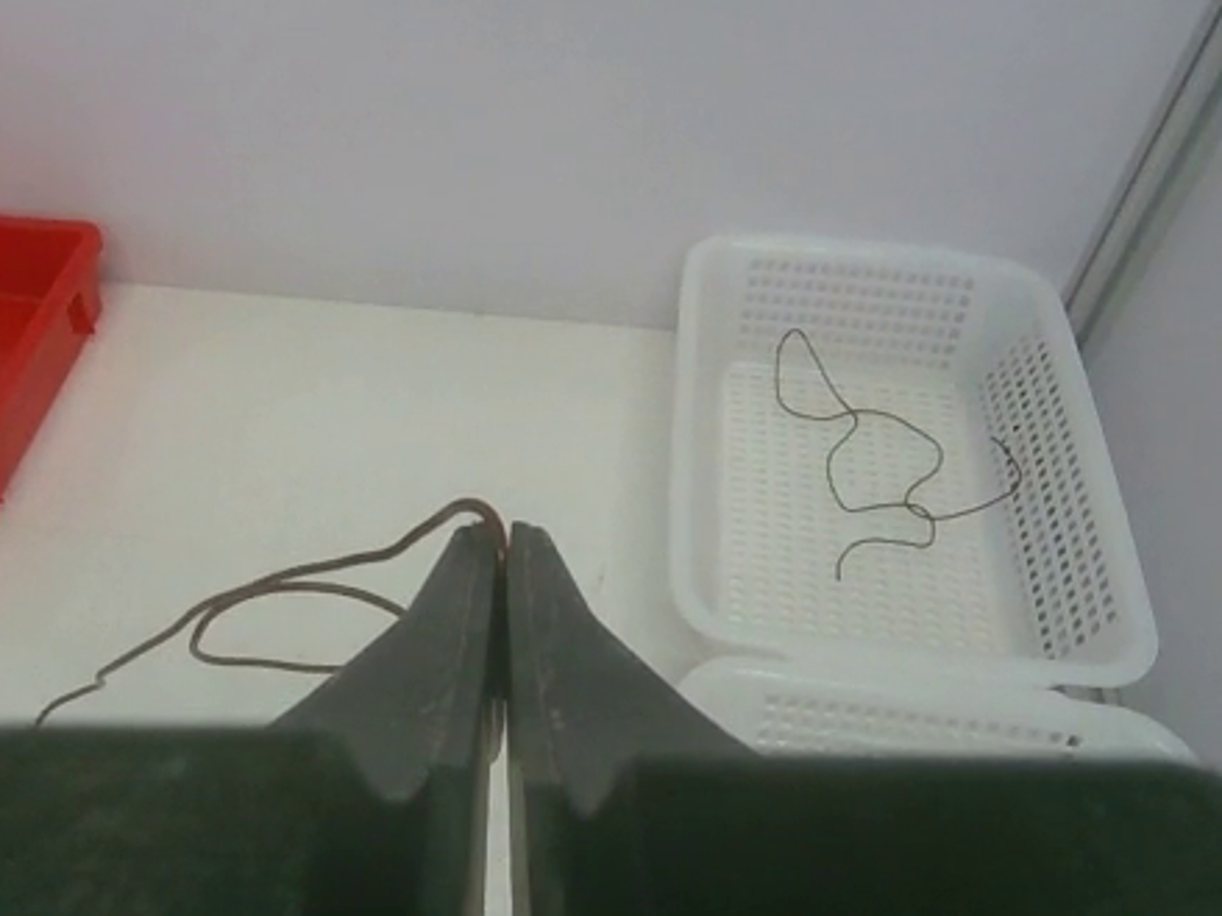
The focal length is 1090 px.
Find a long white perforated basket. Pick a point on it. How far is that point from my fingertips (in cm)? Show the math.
Where the fingertips would meet: pixel (502, 550), depth ~ 14.9 cm
Long white perforated basket: pixel (1028, 594), depth ~ 71.5 cm
Forward = object depth - fingertip depth = 71.5 - 14.9 = 56.6 cm
Right of the fingertips ~ 34.2 cm
Down from the fingertips ~ 9.6 cm
Total distance = sqrt(forward**2 + right**2 + down**2) = sqrt(56.6**2 + 34.2**2 + 9.6**2) = 66.8 cm
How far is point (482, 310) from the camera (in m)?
0.916
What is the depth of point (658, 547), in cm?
76.4
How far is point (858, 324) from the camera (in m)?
0.856
